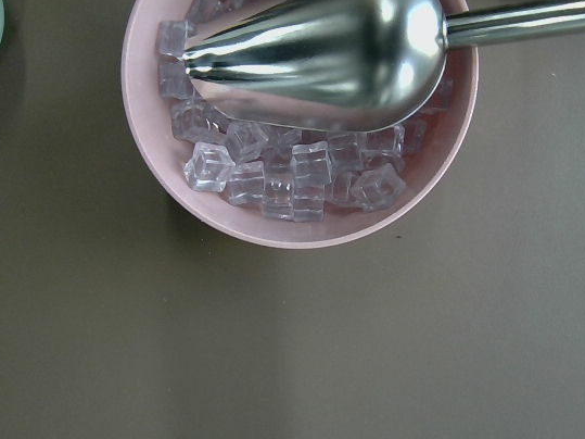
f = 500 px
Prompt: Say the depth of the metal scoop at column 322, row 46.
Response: Around 26.9 centimeters.

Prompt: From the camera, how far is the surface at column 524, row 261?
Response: Around 36.0 centimeters.

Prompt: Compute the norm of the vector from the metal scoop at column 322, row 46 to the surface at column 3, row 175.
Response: Around 27.3 centimeters.

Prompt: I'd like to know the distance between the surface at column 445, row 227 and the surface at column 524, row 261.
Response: Around 6.2 centimeters.

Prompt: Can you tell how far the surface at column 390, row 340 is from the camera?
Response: Around 36.8 centimeters.

